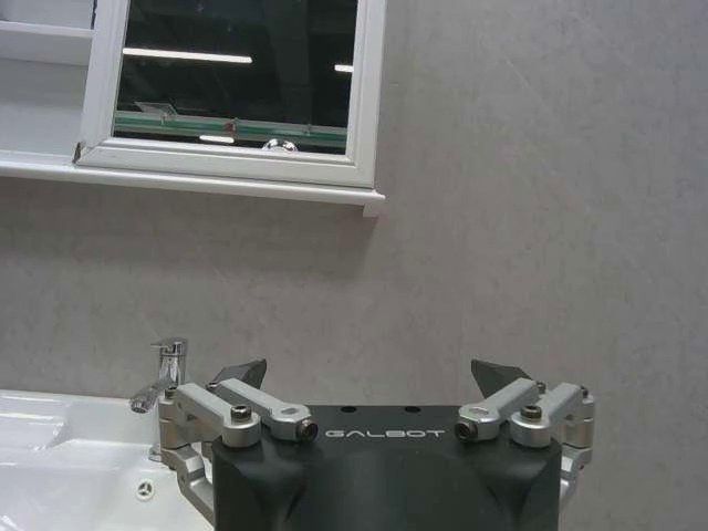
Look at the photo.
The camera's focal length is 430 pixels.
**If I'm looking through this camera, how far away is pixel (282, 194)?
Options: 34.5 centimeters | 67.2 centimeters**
67.2 centimeters

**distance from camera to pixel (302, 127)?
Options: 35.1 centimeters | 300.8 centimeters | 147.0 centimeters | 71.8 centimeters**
71.8 centimeters

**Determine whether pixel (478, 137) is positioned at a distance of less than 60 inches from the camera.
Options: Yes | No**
Yes

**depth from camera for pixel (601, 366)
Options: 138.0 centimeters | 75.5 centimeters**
75.5 centimeters

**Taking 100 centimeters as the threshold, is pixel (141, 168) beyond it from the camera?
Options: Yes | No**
No

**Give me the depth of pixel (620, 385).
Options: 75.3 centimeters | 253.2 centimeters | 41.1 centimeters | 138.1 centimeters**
75.3 centimeters

